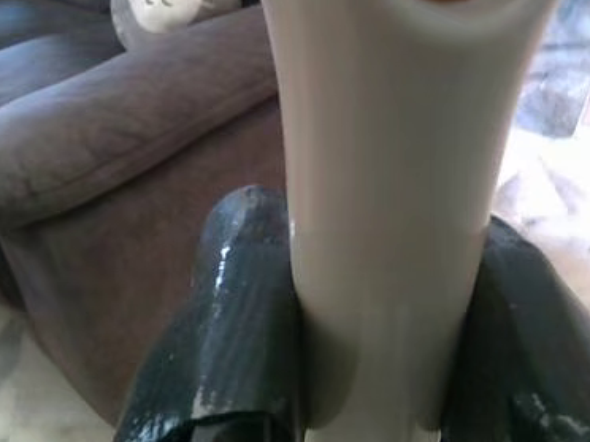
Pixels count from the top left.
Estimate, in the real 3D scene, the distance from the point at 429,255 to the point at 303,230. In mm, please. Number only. 13
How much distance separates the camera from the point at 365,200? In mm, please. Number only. 60
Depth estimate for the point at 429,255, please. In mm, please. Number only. 64
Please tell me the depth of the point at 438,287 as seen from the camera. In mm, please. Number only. 68
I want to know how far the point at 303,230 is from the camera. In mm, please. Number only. 66
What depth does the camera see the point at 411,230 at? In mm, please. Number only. 62
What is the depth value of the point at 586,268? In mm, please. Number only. 1136
